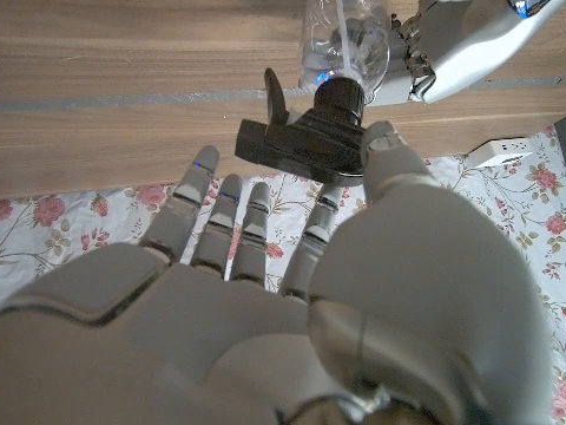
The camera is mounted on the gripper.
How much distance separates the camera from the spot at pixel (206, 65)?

The spot at pixel (206, 65) sits about 33.9 centimeters away.

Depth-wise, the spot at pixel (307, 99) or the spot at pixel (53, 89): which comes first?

The spot at pixel (53, 89) is closest.

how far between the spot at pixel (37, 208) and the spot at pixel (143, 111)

Estimated: 37.0 centimeters.

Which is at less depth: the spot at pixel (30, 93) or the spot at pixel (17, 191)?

I'd say the spot at pixel (30, 93).

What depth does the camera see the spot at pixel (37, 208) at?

53.4 centimeters, roughly.

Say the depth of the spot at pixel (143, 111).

I'd estimate 38.4 centimeters.

